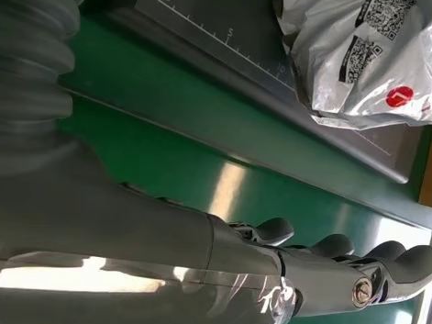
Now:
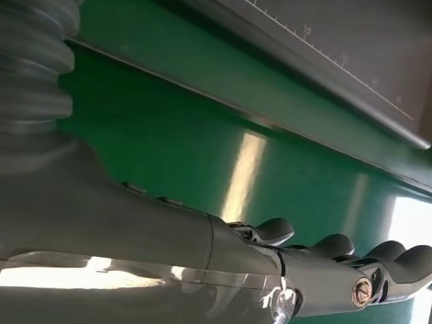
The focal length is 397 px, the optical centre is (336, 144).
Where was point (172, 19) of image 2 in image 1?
[142, 56]
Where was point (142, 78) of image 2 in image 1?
[108, 113]
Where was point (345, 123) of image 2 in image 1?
[320, 157]
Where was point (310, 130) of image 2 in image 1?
[283, 165]
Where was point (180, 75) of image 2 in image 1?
[147, 111]
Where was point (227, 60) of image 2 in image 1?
[198, 96]
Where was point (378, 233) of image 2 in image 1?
hidden
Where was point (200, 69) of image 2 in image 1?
[169, 105]
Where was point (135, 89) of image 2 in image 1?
[100, 124]
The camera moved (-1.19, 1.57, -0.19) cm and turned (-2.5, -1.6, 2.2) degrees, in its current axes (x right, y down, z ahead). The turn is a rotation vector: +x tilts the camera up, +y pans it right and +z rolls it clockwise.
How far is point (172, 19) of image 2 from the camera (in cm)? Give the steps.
In image 1: (142, 56)
Lens distortion: small
Corrected for the turn = (142, 56) rotated by (2.5, 1.6, -2.2) degrees = (150, 46)
Parallax in y = 46 - 19 = 27 px
Pixels from centre = 46 - 144 = -98 px
Depth = (focal length * move down - pixels from centre * move ahead) / parallax = (397 * 1.57 - (-98) * (-0.19)) / 27 = (623.29 - 18.62) / 27 = 604.67 / 27 = 22.4 cm
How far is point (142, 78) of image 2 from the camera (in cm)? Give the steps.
In image 1: (108, 113)
Lens distortion: small
Corrected for the turn = (108, 113) rotated by (2.5, 1.6, -2.2) degrees = (120, 105)
Parallax in y = 105 - 78 = 27 px
Pixels from centre = 105 - 144 = -39 px
Depth = (focal length * move down - pixels from centre * move ahead) / parallax = (397 * 1.57 - (-39) * (-0.19)) / 27 = (623.29 - 7.41) / 27 = 615.88 / 27 = 22.8 cm
